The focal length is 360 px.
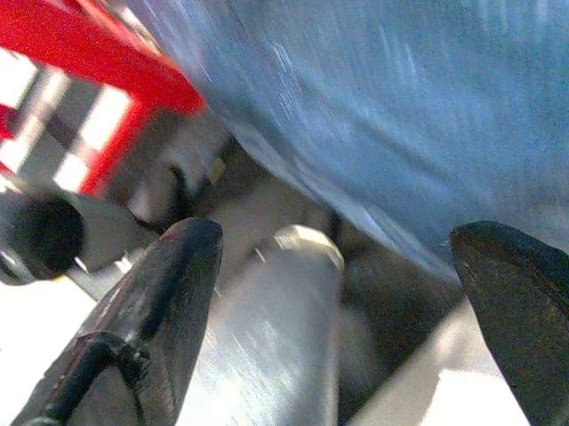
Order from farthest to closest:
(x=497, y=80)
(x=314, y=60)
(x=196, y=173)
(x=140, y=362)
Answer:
(x=196, y=173) > (x=314, y=60) > (x=497, y=80) > (x=140, y=362)

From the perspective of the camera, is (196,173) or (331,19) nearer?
(331,19)

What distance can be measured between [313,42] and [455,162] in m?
0.060

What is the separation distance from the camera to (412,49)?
3.59 inches

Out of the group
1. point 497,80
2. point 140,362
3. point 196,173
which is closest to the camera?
point 140,362

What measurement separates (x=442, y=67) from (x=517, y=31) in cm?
2.0

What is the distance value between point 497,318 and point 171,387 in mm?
72

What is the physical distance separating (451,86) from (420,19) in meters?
0.019

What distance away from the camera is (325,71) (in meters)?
0.123

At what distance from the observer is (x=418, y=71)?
0.316ft

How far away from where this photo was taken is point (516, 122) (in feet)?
0.288

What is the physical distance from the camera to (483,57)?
81 mm

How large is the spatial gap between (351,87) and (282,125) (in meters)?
0.084

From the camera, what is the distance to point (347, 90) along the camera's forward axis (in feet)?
0.410

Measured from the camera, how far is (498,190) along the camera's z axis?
115mm

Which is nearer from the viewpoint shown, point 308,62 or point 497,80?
point 497,80

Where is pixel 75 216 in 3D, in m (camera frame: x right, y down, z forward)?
(-0.210, 0.009, 0.360)

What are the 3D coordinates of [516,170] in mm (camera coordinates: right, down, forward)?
(65, -11, 101)

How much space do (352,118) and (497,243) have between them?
7.6 centimetres

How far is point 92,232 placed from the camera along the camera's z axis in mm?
384

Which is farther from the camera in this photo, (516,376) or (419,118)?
(419,118)

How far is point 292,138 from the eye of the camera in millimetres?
208

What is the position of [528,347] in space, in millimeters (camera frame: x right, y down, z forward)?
(51, 29, 75)
